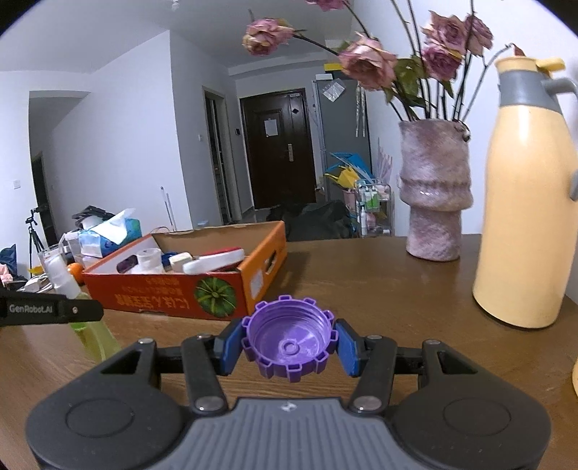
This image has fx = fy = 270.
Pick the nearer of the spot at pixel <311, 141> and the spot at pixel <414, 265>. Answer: the spot at pixel <414, 265>
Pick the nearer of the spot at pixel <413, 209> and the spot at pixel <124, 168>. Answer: the spot at pixel <413, 209>
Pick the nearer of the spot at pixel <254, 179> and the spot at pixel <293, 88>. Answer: the spot at pixel <293, 88>
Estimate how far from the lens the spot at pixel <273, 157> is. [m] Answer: 4.4m
